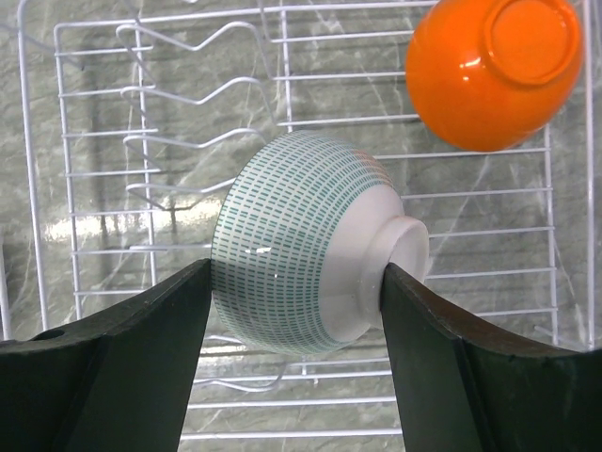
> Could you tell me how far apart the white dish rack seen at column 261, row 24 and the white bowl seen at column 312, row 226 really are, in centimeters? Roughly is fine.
22
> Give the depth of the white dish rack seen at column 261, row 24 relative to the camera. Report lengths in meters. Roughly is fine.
0.29
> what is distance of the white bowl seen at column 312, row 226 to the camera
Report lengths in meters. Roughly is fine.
0.14
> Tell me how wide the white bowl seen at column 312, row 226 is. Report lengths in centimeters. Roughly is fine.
7
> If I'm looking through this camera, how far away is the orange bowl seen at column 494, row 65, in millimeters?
214
